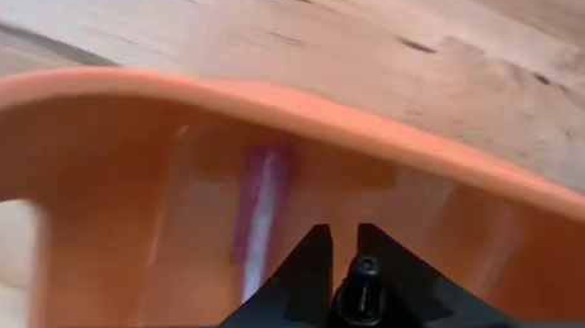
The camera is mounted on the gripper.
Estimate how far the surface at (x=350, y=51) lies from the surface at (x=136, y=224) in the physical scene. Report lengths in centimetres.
~9.0cm
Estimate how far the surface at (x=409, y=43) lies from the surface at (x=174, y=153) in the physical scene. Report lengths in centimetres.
~8.0cm
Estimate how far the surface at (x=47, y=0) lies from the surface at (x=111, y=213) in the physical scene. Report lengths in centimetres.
~6.5cm
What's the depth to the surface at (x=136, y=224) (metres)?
Depth: 0.139m.
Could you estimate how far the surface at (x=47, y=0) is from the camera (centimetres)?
Roughly 12.1cm from the viewpoint.
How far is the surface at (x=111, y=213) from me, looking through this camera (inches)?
The surface at (x=111, y=213) sits about 5.1in away.
